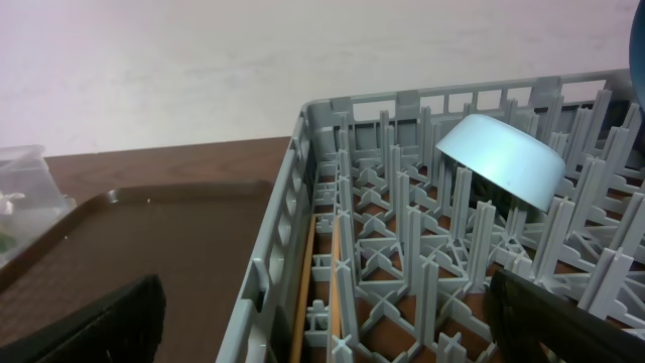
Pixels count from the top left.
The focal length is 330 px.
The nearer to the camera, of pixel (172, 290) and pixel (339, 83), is pixel (172, 290).
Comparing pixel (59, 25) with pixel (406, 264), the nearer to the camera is pixel (406, 264).
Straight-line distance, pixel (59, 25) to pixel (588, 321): 76 cm.
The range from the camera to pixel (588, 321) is 6 cm.
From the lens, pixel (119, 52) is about 57 cm away.
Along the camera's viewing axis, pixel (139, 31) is 55 cm out.
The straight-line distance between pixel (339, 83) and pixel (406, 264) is 40 cm.
